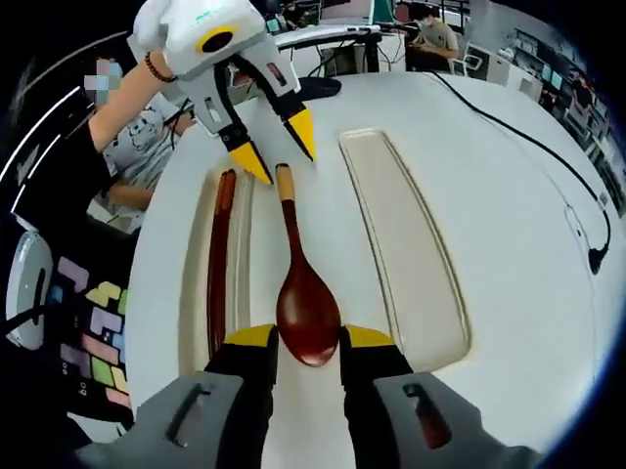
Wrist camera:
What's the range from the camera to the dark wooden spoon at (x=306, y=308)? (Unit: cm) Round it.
12 cm

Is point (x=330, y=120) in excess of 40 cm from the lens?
No

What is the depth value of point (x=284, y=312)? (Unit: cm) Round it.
12 cm

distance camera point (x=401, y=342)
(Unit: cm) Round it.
11 cm

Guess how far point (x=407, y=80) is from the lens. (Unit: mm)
307 mm

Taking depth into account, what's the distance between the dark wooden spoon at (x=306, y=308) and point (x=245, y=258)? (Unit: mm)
73 mm

